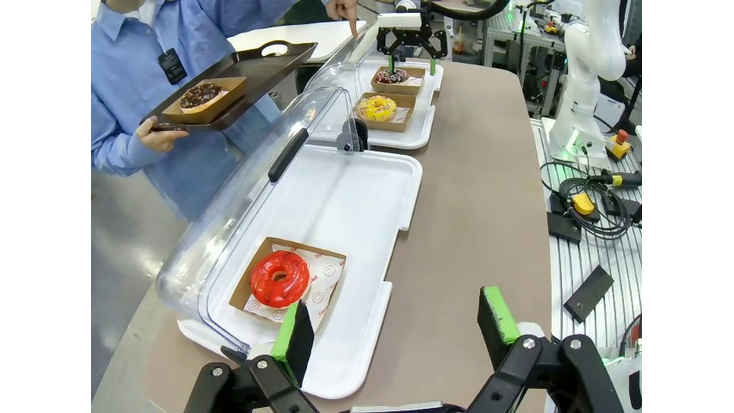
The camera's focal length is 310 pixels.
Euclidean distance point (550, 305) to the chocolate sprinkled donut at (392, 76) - 703 mm
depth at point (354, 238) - 515 mm
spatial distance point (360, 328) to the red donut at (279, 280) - 139 mm
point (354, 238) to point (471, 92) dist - 596 mm
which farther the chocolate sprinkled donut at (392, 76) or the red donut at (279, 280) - The chocolate sprinkled donut
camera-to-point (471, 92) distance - 828 mm
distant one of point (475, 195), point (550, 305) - Point (475, 195)
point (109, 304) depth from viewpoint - 1361 mm
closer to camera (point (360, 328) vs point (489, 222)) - Point (360, 328)
